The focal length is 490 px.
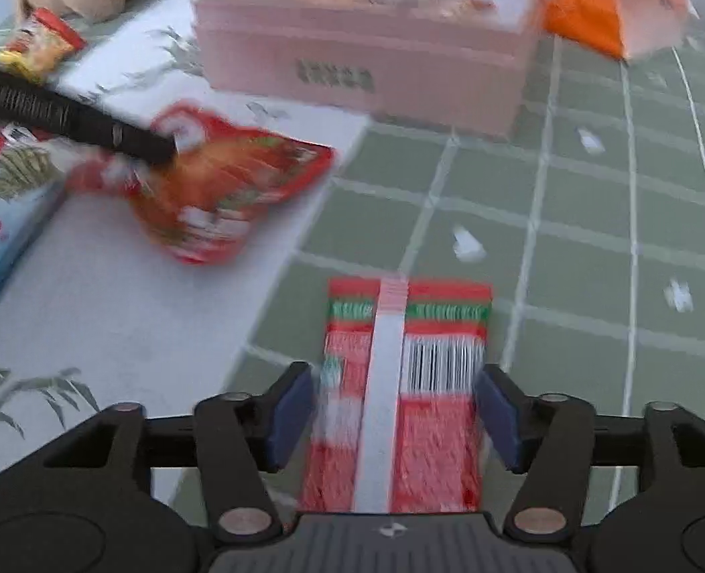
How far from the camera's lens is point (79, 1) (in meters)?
0.408

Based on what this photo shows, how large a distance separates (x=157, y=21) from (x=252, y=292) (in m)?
0.345

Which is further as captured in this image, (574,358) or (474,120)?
(474,120)

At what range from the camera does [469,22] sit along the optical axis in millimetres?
204

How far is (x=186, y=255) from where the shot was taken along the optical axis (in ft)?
0.686

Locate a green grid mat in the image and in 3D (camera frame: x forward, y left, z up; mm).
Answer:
(620,233), at (208, -124, 23)

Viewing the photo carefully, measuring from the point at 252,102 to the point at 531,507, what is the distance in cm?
28.9

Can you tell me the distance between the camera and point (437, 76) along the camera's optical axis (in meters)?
0.235

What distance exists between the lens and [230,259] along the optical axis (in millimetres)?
222

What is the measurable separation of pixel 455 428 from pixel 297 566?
0.100 metres

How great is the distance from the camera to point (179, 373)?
191mm

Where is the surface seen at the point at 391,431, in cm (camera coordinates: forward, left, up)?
(14.5, -1.1, -4.3)

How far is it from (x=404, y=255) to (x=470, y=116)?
91mm

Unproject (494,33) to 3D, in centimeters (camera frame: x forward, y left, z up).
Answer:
(20.3, -6.4, 11.6)

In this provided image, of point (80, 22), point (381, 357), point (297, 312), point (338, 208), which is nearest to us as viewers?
point (381, 357)

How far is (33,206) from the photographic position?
239 mm

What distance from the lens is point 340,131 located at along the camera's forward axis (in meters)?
0.268

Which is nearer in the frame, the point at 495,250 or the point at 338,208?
the point at 495,250
